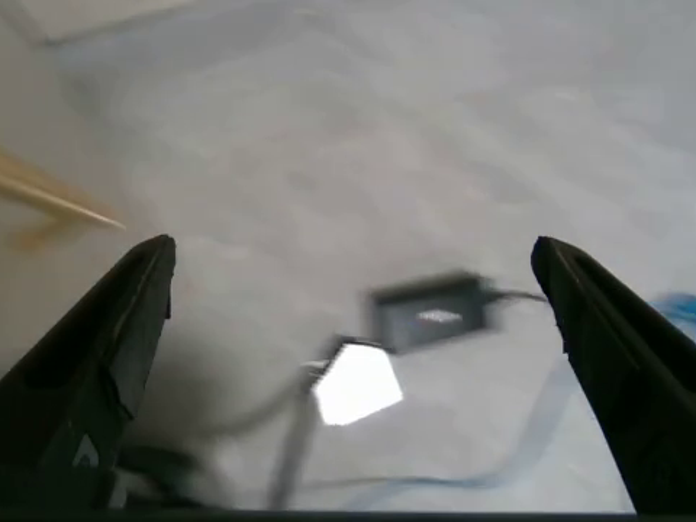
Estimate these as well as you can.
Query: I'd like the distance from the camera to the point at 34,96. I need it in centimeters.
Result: 68.5
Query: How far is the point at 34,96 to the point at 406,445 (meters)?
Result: 0.812
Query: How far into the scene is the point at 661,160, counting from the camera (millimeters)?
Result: 931
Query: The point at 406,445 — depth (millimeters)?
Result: 803
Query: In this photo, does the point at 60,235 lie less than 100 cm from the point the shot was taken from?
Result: Yes.
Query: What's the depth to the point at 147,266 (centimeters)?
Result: 10.8
